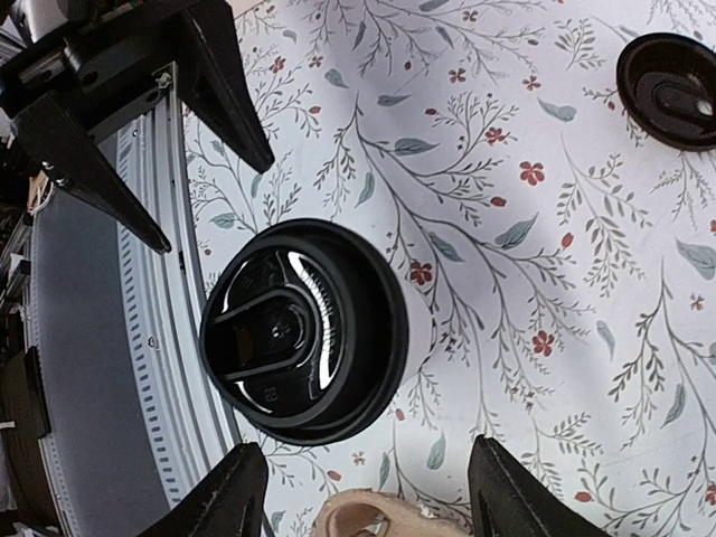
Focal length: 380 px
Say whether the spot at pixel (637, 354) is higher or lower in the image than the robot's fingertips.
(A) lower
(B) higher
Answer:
B
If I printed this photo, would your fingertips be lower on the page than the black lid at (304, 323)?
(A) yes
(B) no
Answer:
A
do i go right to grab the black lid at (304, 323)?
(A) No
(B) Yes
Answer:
A
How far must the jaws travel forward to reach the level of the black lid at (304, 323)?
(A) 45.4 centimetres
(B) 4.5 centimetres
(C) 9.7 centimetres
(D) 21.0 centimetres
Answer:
B
